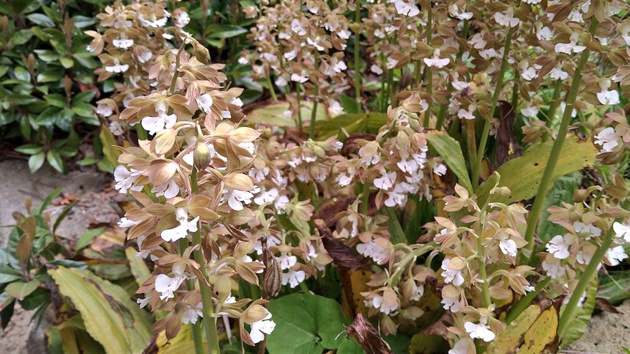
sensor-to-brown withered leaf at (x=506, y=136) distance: 0.603 m
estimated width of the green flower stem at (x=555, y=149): 0.006 m
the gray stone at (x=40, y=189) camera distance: 0.917 m
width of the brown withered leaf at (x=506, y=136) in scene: 0.018 m
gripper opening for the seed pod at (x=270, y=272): 0.012 m
